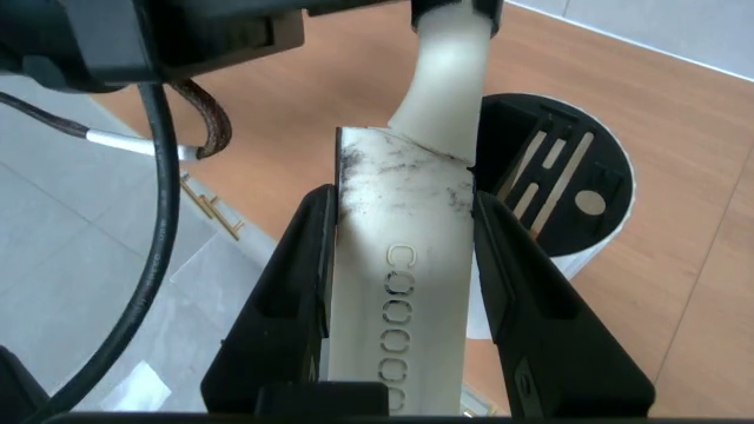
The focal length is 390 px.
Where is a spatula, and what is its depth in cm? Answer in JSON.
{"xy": [407, 271], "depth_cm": 12.3}
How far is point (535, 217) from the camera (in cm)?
25.9
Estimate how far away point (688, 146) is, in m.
0.516
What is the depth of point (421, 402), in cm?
12.2
